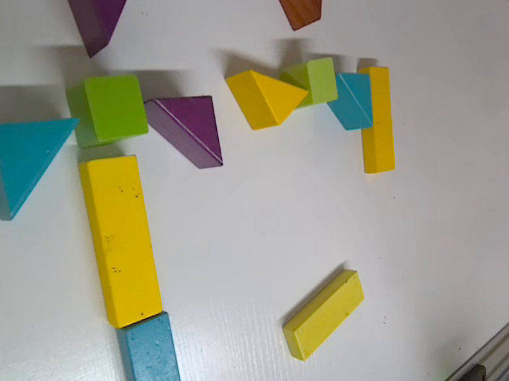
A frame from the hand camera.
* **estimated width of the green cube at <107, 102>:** 4 cm.
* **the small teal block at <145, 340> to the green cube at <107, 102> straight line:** 13 cm.
